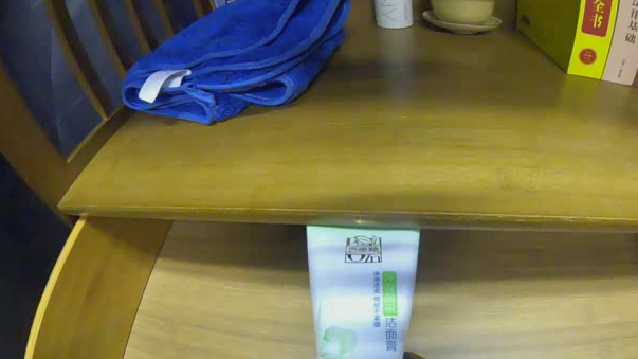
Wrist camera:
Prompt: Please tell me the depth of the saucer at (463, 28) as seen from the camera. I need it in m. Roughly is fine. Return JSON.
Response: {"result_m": 0.36}

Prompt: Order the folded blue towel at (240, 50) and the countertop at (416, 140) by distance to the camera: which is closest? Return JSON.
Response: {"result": "countertop"}

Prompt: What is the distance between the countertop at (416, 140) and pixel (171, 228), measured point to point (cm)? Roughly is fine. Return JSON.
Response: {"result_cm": 30}

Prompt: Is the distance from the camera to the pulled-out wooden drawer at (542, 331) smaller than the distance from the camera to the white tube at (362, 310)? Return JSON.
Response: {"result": false}

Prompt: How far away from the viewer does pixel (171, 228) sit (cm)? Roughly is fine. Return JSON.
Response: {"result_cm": 37}

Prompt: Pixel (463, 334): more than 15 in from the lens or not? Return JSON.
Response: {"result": false}

